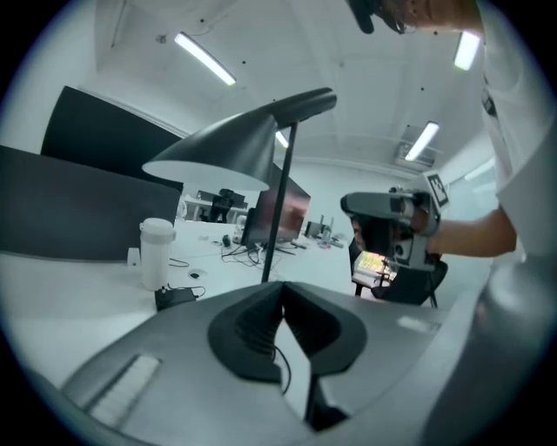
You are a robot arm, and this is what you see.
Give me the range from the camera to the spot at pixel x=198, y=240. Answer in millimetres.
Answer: Roughly 670 mm.
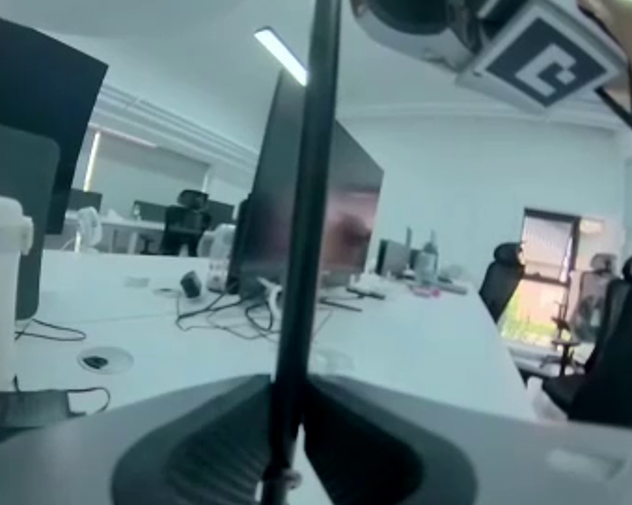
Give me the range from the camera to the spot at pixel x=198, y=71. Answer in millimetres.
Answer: Roughly 3286 mm.
